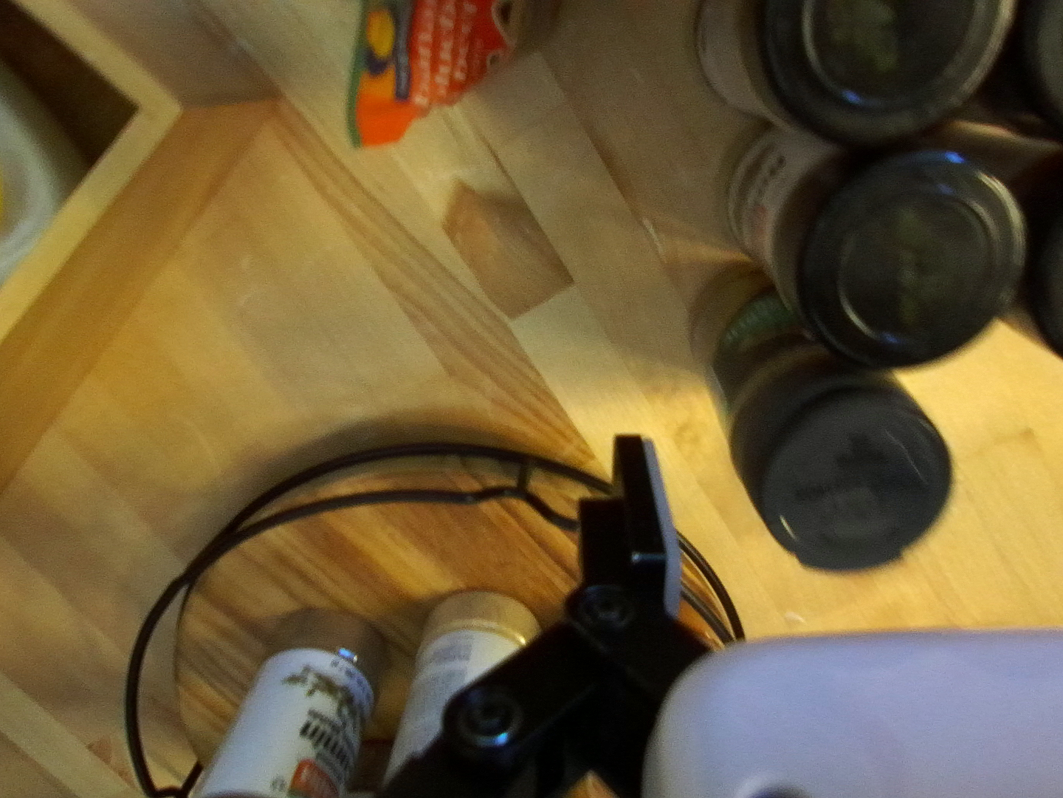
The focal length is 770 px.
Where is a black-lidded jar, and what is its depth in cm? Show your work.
Position in the image: (840, 453)
Edges: (741, 479), (865, 369)
Size in the image = √((865 − 741)² + (479 − 369)²) = 166 px
Actual size ≈ 3.6 cm
Depth = focal length × actual size ÷ size in the image = 770 × 3.6 ÷ 166 = 16.7 cm
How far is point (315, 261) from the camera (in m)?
0.26
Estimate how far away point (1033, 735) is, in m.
0.07
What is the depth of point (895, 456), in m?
0.16
